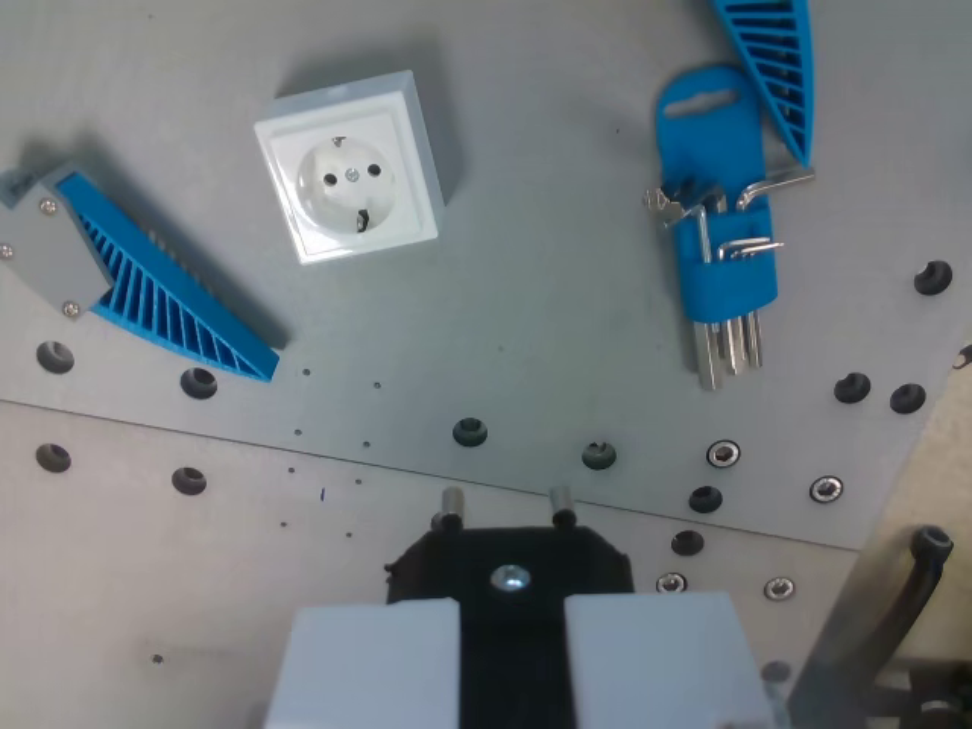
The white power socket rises 51 mm from the tabletop.
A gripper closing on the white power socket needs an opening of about 66 mm.
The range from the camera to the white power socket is 383 mm.
